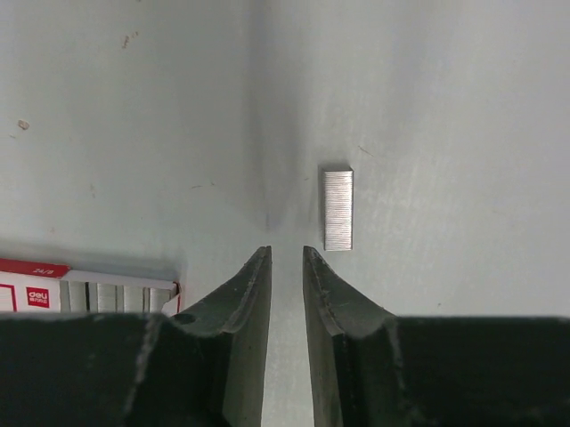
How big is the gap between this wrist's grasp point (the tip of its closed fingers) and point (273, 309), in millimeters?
38

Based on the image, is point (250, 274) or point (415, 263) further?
point (415, 263)

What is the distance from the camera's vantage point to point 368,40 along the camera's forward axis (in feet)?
0.43

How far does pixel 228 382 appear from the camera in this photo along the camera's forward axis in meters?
0.06

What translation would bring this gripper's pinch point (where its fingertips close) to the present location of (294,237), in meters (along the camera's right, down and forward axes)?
(0.004, -0.007, 0.010)

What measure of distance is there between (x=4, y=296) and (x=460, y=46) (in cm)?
22.3

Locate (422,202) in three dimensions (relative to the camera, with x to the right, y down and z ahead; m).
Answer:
(0.059, -0.006, 0.153)

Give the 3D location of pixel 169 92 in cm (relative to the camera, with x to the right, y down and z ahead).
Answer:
(-4.7, -4.9, 13.7)

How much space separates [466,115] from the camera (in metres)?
0.14

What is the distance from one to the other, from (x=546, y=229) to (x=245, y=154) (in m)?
0.14

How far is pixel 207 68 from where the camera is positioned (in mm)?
134

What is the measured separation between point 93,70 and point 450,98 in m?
0.14

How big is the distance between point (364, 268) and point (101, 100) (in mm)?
135

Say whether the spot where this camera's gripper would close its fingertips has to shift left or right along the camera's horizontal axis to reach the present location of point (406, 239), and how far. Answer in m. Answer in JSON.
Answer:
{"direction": "right", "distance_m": 0.055}

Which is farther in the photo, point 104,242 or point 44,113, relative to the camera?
point 104,242

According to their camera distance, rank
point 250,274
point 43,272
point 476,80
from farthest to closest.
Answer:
point 43,272
point 476,80
point 250,274

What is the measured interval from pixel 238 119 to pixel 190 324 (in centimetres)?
9.3

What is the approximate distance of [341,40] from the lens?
13.1 centimetres

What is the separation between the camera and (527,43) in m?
0.13

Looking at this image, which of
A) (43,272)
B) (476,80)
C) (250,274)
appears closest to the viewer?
(250,274)

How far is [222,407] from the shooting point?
0.06 m

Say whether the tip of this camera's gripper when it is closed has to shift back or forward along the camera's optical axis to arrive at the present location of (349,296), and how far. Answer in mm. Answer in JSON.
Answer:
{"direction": "back", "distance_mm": 59}

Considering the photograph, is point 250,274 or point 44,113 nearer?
point 250,274

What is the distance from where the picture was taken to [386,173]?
0.489 ft

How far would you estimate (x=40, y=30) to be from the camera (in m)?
0.13

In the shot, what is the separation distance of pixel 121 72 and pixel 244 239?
0.277 ft

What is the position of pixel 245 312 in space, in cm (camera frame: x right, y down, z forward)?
(-1.0, 2.2, 8.0)
